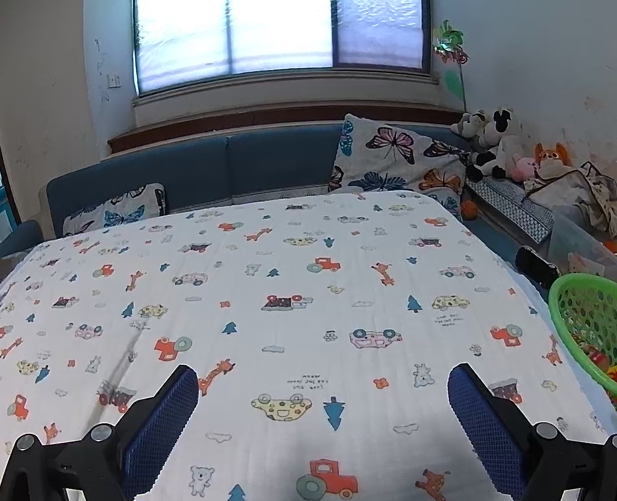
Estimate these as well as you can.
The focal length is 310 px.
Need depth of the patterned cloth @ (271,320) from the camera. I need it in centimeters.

It's roughly 33.6 centimeters from the lens.

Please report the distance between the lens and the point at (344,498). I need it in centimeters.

It's 16.6 centimeters away.

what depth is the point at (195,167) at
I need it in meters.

Its depth is about 1.286 meters.

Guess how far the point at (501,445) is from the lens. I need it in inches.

2.4 inches.

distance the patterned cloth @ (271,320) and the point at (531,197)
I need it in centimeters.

Somewhere around 111.5 centimeters.

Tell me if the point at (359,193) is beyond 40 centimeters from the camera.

Yes

